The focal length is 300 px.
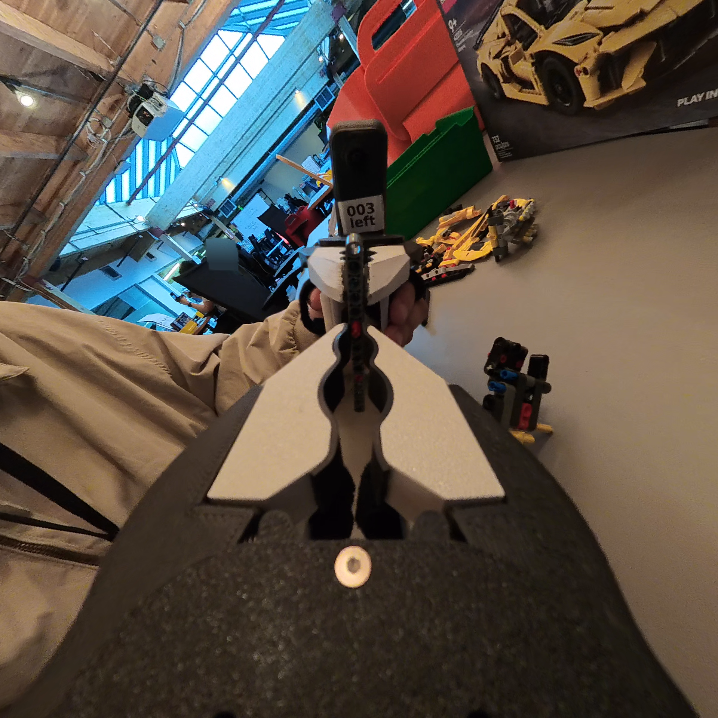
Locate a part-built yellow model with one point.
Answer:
(485,233)

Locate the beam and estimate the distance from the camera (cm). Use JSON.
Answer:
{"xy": [356, 373], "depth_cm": 14.9}

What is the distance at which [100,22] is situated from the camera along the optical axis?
3.10 meters

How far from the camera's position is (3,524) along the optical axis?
25.7cm

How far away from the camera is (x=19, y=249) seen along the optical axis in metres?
4.20

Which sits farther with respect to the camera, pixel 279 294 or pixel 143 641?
pixel 279 294

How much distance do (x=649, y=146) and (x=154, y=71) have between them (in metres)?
5.45

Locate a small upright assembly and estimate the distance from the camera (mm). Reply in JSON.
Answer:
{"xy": [516, 392], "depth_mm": 164}

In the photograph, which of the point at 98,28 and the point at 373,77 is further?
the point at 98,28

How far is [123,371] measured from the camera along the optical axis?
0.38m

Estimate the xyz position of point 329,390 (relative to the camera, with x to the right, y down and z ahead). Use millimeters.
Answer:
(-10, 11, 100)

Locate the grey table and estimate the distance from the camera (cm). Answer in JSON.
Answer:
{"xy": [582, 310], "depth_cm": 22.8}

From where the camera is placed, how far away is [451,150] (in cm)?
50.1

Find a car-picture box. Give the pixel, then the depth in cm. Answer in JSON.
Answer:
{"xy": [582, 77], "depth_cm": 32.3}

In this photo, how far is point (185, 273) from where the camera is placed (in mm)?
1251

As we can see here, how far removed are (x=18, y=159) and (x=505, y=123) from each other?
5.45m

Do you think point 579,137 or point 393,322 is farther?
point 579,137

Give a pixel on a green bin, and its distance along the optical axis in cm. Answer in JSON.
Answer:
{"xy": [435, 171], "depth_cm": 51.6}

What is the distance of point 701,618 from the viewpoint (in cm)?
11.0

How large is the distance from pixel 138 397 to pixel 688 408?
1.601 feet

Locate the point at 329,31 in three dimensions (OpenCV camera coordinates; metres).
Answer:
(-0.487, -5.358, 4.936)

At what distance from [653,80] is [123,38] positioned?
5443 mm

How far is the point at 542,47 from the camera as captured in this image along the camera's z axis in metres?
0.34
